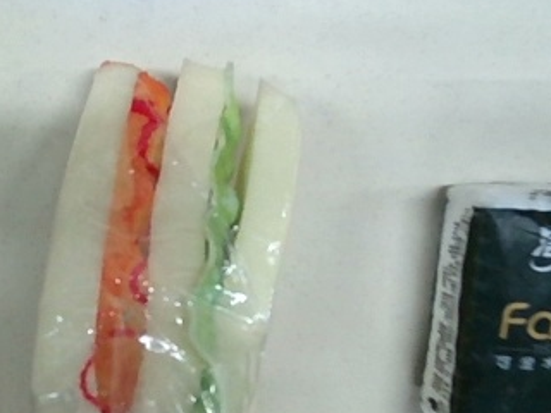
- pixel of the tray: no tray in this image
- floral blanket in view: no
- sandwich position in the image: <162, 343>
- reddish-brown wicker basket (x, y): not in frame
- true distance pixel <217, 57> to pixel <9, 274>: 8.7 cm
